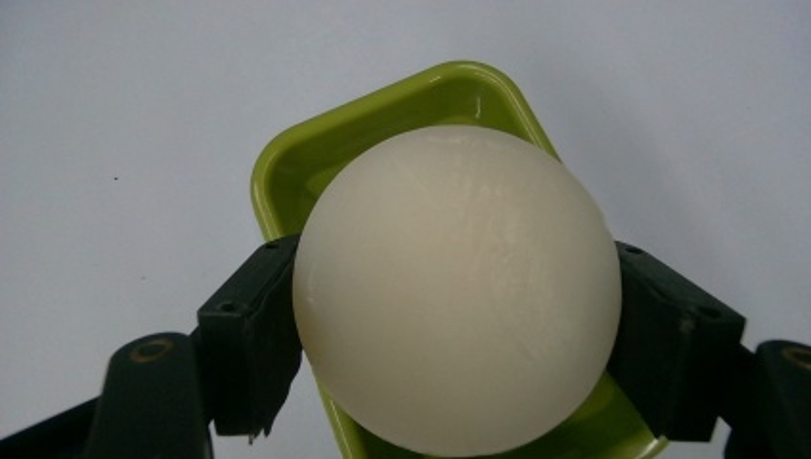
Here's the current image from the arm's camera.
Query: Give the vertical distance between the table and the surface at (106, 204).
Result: 0 mm
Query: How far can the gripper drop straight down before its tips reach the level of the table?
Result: 45 mm
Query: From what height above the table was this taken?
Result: 156 mm
